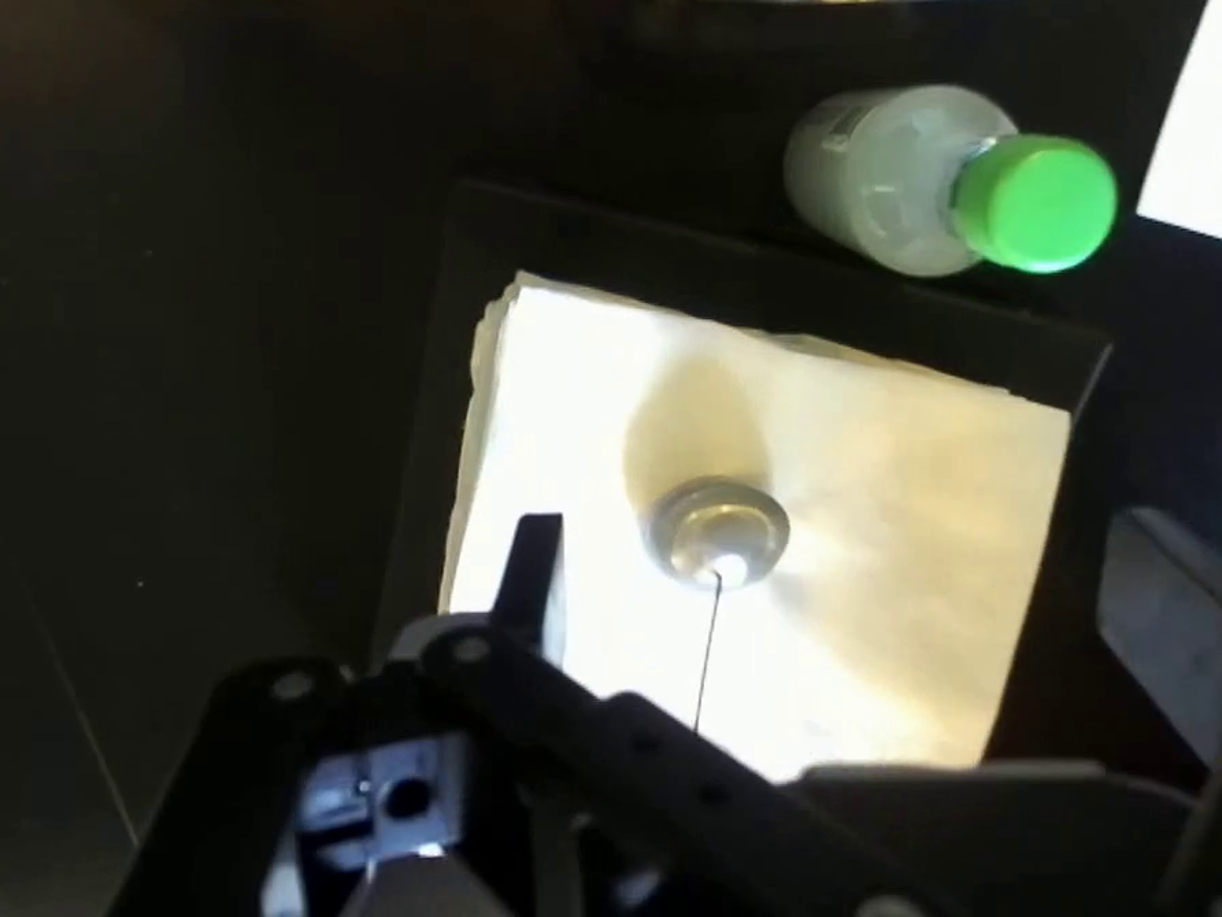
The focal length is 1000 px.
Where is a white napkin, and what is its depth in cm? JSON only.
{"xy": [636, 398], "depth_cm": 27.4}
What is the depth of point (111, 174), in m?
0.338
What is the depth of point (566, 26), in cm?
33.2
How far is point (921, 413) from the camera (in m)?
0.283
